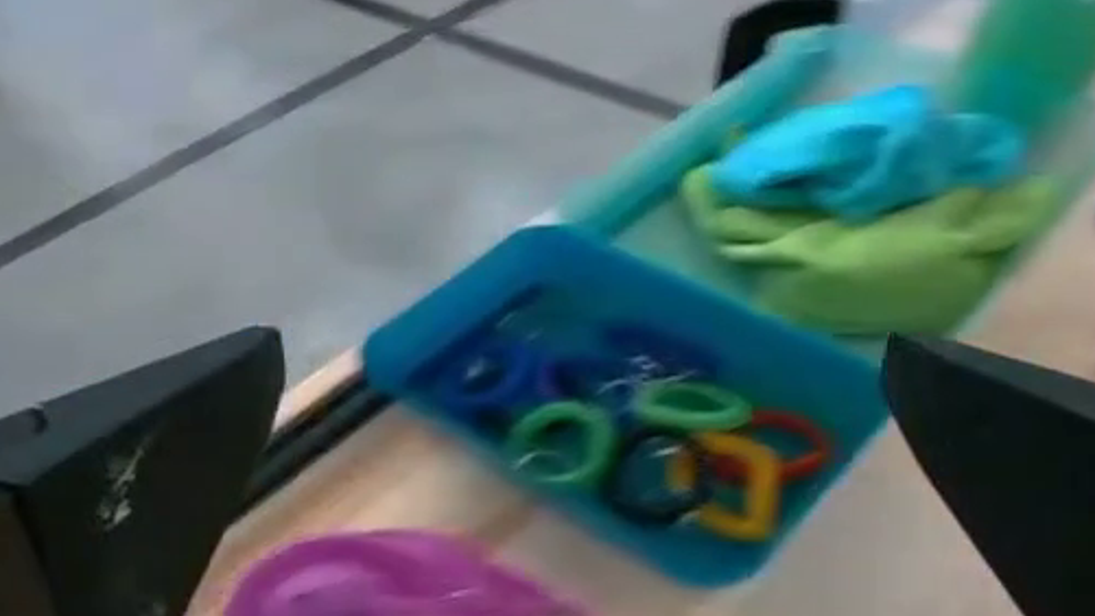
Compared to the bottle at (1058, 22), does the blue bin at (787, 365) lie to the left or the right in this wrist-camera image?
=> left
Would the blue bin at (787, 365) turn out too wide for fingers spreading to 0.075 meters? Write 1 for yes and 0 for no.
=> 1
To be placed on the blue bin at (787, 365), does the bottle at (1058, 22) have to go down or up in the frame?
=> down
